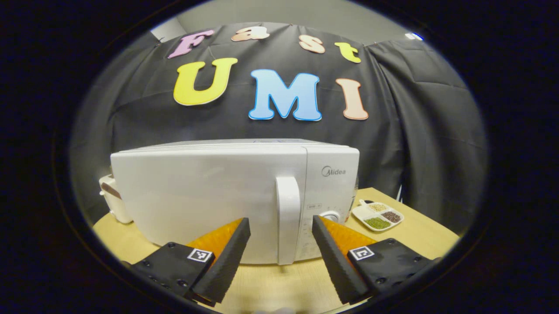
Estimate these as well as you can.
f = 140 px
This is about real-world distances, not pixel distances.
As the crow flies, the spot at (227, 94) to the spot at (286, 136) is thirty-five centimetres.
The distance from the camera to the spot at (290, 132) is sixty-one centimetres.
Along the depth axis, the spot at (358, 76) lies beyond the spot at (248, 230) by fifty-four centimetres.
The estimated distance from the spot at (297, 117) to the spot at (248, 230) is fifty-eight centimetres.
